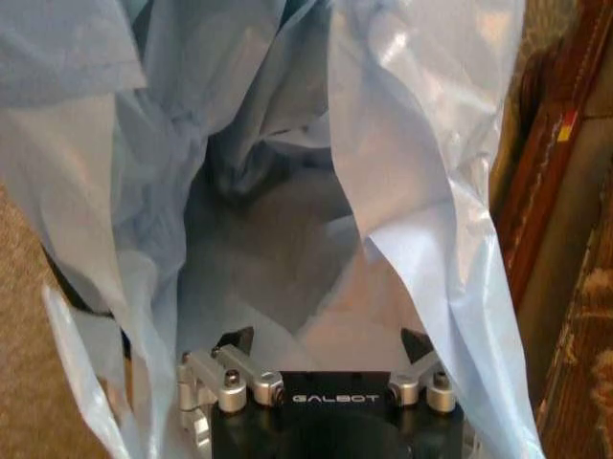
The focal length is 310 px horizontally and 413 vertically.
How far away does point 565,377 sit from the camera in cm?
43.0

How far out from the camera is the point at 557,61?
0.710 m

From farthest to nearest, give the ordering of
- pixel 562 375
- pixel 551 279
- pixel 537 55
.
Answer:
1. pixel 537 55
2. pixel 551 279
3. pixel 562 375

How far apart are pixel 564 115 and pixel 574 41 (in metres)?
0.149

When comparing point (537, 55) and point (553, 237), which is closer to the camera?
point (553, 237)

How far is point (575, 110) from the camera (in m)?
0.651

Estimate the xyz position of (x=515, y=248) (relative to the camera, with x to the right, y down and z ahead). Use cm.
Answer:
(40.8, 1.7, 61.3)

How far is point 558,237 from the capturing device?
0.576 meters

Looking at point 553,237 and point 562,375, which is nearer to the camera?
point 562,375

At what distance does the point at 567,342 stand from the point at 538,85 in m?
0.532

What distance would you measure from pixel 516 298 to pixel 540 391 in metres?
0.160

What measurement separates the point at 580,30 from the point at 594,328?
560mm

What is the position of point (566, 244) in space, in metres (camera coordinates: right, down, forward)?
(0.467, 0.011, 0.562)

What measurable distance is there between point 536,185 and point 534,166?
0.038 metres

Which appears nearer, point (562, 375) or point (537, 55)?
point (562, 375)

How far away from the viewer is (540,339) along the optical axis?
0.529 metres

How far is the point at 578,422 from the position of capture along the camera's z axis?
0.402 m

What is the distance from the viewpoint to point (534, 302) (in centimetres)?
56.1

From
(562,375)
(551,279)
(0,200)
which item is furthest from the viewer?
(551,279)

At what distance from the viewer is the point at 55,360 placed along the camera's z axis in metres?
0.378

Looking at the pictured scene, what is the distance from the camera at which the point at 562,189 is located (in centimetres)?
60.6

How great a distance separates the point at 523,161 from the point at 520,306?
10.16 inches

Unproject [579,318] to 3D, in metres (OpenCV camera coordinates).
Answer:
(0.389, 0.089, 0.445)
